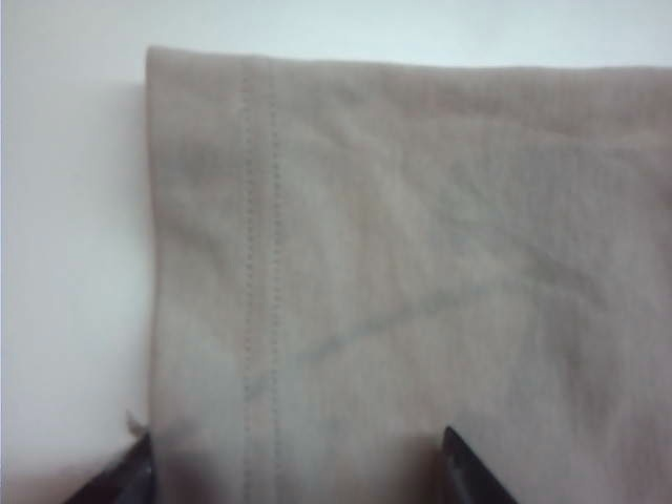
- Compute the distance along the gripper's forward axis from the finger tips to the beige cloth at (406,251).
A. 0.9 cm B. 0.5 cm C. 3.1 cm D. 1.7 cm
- C.
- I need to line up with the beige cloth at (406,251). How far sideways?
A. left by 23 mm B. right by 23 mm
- B.
